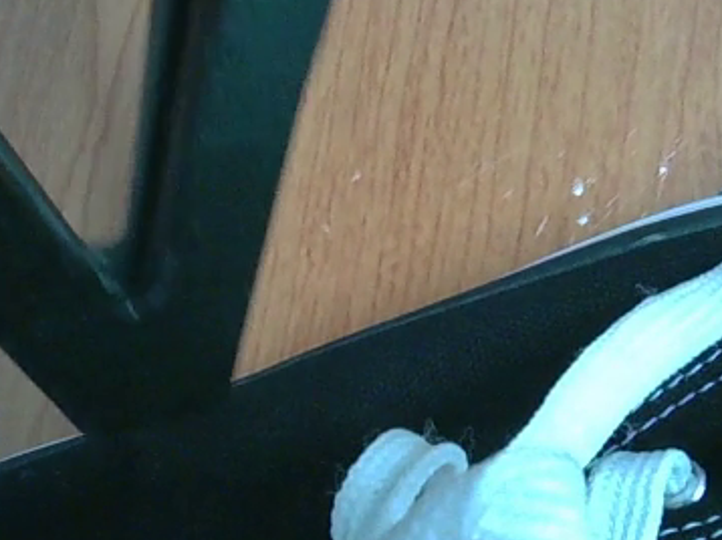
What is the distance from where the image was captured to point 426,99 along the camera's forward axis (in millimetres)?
168

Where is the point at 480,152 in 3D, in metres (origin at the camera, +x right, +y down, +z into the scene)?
(0.025, -0.024, 0.162)

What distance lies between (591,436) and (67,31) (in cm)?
15.8

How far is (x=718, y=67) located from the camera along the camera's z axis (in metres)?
0.157

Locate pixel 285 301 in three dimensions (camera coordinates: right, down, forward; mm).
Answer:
(-15, 6, 162)

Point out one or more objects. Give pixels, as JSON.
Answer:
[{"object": "lace knot", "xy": [456, 526]}]

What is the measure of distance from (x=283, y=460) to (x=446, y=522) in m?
0.055

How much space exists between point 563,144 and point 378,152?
0.038 meters

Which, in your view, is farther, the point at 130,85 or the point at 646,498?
the point at 130,85

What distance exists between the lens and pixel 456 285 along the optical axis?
15.6 cm

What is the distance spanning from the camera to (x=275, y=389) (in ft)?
0.430

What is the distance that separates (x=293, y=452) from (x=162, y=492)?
0.022 meters

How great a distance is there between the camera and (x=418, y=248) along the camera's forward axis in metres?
0.159

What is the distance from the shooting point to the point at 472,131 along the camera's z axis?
6.45 inches

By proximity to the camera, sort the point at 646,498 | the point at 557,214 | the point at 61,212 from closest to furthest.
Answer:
the point at 646,498, the point at 557,214, the point at 61,212

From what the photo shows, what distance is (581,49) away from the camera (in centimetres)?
16.4

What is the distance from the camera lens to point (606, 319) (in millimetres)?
119

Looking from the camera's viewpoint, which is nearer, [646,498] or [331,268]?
[646,498]
